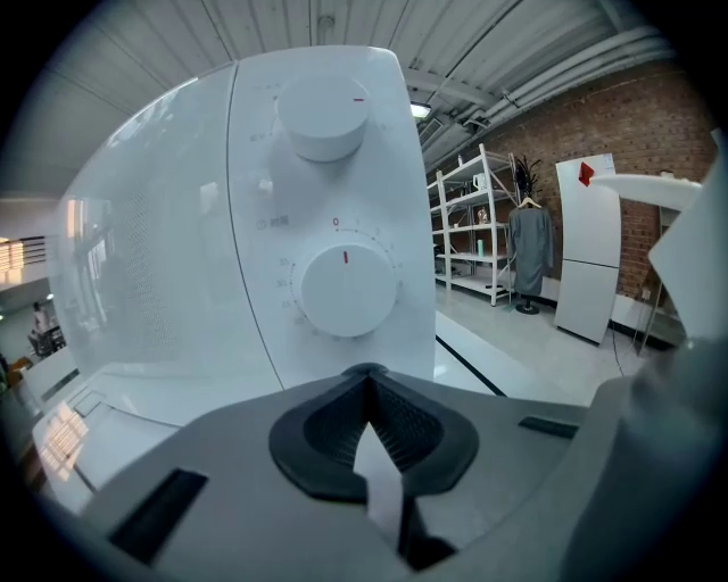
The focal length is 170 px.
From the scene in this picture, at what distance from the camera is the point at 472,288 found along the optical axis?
2.178 metres

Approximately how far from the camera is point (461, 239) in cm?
282.8

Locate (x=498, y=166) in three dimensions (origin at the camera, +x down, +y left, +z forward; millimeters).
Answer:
(-1658, -1799, 1684)

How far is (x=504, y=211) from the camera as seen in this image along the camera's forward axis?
6.345 feet

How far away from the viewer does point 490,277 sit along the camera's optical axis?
7.867ft

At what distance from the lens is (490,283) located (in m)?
2.174

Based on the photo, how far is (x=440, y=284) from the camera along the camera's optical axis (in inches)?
123.06

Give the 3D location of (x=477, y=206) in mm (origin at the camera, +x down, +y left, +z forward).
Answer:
(-1360, -1832, 2384)

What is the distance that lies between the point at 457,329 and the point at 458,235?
324.3cm

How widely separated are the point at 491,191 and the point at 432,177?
223.2cm

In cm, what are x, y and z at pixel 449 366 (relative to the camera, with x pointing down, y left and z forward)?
(7.6, -8.2, 14.9)

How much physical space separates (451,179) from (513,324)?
2.227 meters

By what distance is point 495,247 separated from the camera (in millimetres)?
1683

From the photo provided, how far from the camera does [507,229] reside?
1630mm

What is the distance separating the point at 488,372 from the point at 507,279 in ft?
7.814

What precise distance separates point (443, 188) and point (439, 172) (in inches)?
10.33

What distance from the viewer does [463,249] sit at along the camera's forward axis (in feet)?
9.265
